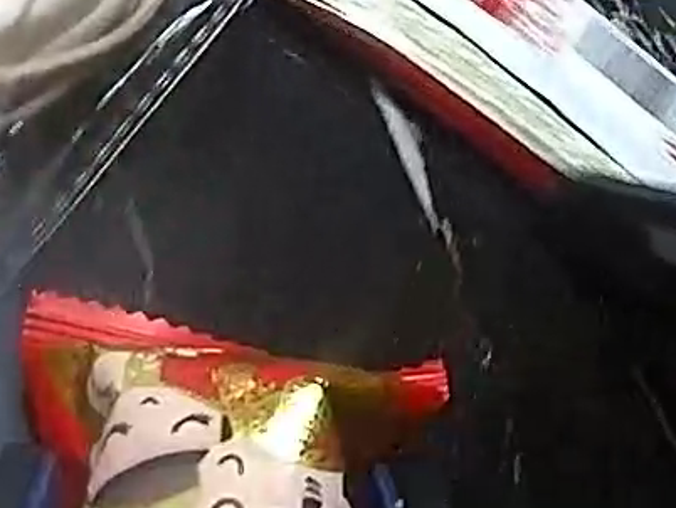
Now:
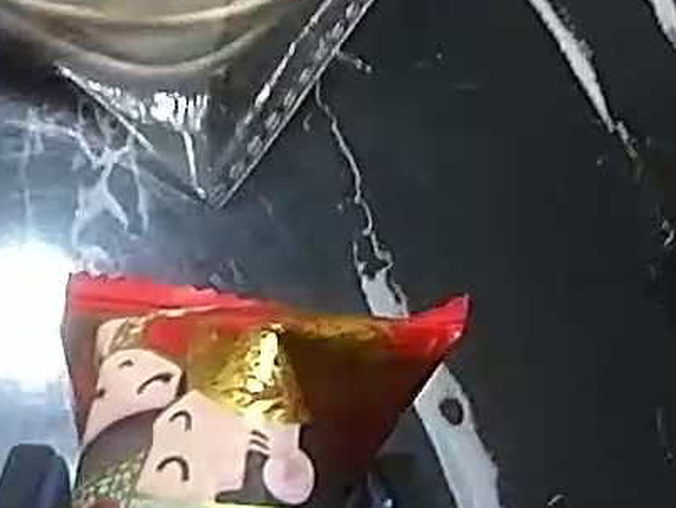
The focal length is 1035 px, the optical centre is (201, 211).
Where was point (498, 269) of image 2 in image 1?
hidden
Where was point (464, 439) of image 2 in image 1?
out of view
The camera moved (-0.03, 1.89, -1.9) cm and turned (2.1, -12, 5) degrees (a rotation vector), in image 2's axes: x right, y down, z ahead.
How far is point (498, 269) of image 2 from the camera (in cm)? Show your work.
Same point in image 1: hidden, so can't triangulate
Depth by eye ≈ 16.1 cm
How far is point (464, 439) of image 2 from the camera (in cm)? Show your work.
Same point in image 1: out of view, so can't triangulate
Depth by eye ≈ 14.3 cm
